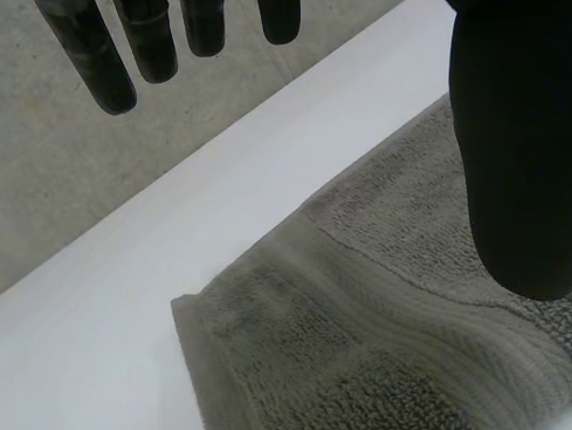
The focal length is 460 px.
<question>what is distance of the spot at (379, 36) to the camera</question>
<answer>24.2 inches</answer>
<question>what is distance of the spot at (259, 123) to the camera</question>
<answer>23.3 inches</answer>
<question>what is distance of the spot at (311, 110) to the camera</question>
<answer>20.6 inches</answer>
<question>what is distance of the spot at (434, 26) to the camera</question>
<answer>20.8 inches</answer>
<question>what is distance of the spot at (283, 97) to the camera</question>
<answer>24.7 inches</answer>
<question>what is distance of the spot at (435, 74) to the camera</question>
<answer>16.8 inches</answer>
